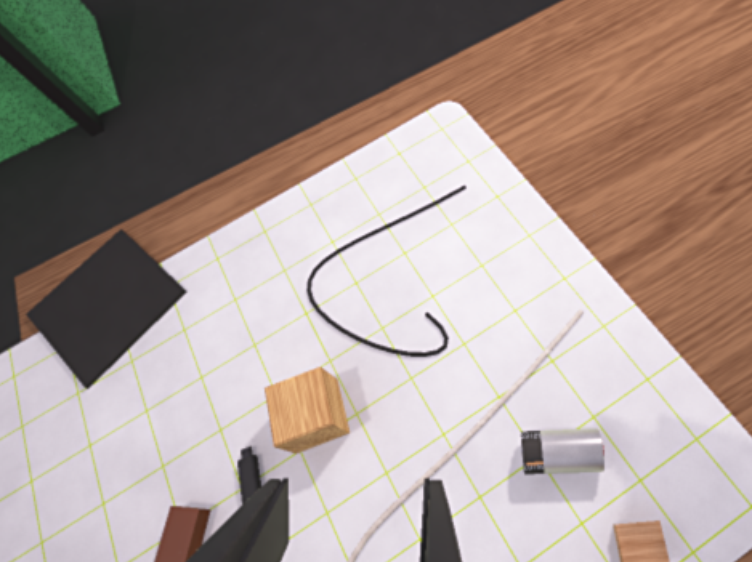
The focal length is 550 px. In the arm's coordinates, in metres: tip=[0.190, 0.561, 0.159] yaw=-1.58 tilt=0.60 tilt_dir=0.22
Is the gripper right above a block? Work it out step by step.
Block: pixel (640, 543)
Where the gripper would land if lowered vertically: (465, 519)
Gap right in the picture ≈ 0.104 m
Gap up in the picture ≈ -0.012 m
Picture right, in the arm's axes = (cos(yaw), sin(yaw)) = (cos(-1.58), sin(-1.58)) = (-0.009, -1.000)
Picture up, in the arm's axes = (-sin(yaw), cos(yaw)) = (1.000, -0.009)
Move = gap right × picture right + gap up × picture up = 0.104 × (-0.009, -1.000) + (-0.012) × (1.000, -0.009) = (-0.013, -0.104) m
Target = tip + move = (0.190, 0.561) + (-0.013, -0.104) = (0.177, 0.457) m
Distance to move = √((-0.013)² + (-0.104)²) = 0.105 m
Lined up (within 0.02 m)? 0.105 ≥ 0.02, so no
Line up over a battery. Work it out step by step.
Battery: pixel (561, 450)
Where the gripper would land if lowered vertically: (465, 519)
Gap right in the picture ≈ 0.064 m
Gap up in the picture ≈ 0.039 m
Picture right, in the arm's axes = (cos(yaw), sin(yaw)) = (cos(-1.58), sin(-1.58)) = (-0.009, -1.000)
Picture up, in the arm's axes = (-sin(yaw), cos(yaw)) = (1.000, -0.009)
Move = gap right × picture right + gap up × picture up = 0.064 × (-0.009, -1.000) + 0.039 × (1.000, -0.009) = (0.038, -0.064) m
Target = tip + move = (0.190, 0.561) + (0.038, -0.064) = (0.228, 0.497) m
Distance to move = √(0.038² + (-0.064)²) = 0.074 m
Lined up before the move (within 0.02 m)? 0.074 ≥ 0.02, so no
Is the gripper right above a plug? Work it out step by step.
Plug: pixel (249, 473)
Where the gripper would land if lowered vertically: (465, 519)
Gap right in the picture ≈ -0.148 m
Gap up in the picture ≈ 0.029 m
Picture right, in the arm's axes = (cos(yaw), sin(yaw)) = (cos(-1.58), sin(-1.58)) = (-0.009, -1.000)
Picture up, in the arm's axes = (-sin(yaw), cos(yaw)) = (1.000, -0.009)
Move = gap right × picture right + gap up × picture up = -0.148 × (-0.009, -1.000) + 0.029 × (1.000, -0.009) = (0.030, 0.148) m
Target = tip + move = (0.190, 0.561) + (0.030, 0.148) = (0.220, 0.709) m
Distance to move = √(0.030² + 0.148²) = 0.151 m
Lined up (within 0.02 m)? 0.151 ≥ 0.02, so no
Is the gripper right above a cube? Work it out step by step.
Cube: pixel (305, 410)
Where the gripper would land if lowered vertically: (465, 519)
Gap right in the picture ≈ -0.101 m
Gap up in the picture ≈ 0.063 m
Picture right, in the arm's axes = (cos(yaw), sin(yaw)) = (cos(-1.58), sin(-1.58)) = (-0.009, -1.000)
Picture up, in the arm's axes = (-sin(yaw), cos(yaw)) = (1.000, -0.009)
Move = gap right × picture right + gap up × picture up = -0.101 × (-0.009, -1.000) + 0.063 × (1.000, -0.009) = (0.064, 0.100) m
Target = tip + move = (0.190, 0.561) + (0.064, 0.100) = (0.254, 0.661) m
Distance to move = √(0.064² + 0.100²) = 0.119 m
Lined up (within 0.02 m)? 0.119 ≥ 0.02, so no
